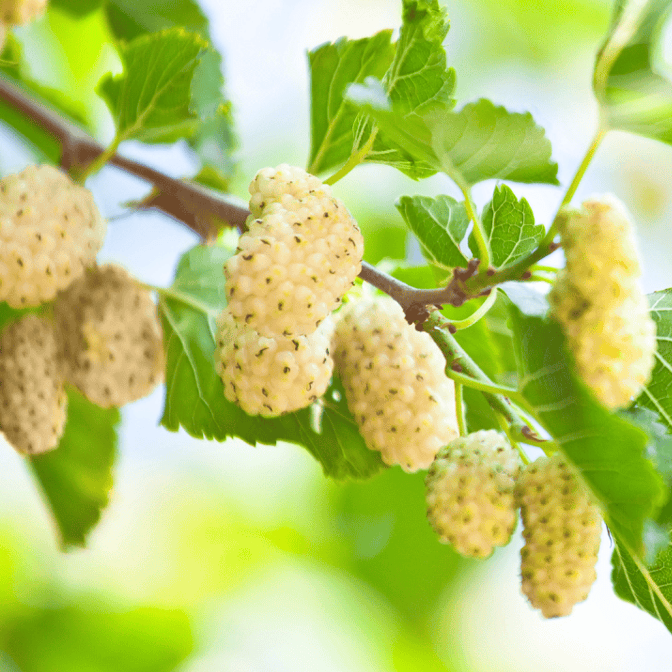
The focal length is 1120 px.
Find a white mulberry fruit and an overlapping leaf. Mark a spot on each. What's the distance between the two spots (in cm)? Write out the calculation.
White mulberry fruit: pixel (605, 302), depth: about 13.2 cm
Overlapping leaf: pixel (588, 429), depth: about 13.5 cm
Gap across the image: about 1.5 cm
Depth gap = 13.5 - 13.2 = 0.3 cm
Distance = sqrt(gap across the image^2 + depth gap^2) = sqrt(1.5^2 + 0.3^2) = 1.5 cm
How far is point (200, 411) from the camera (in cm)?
19.4
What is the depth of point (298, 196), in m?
0.15
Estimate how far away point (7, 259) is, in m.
0.17
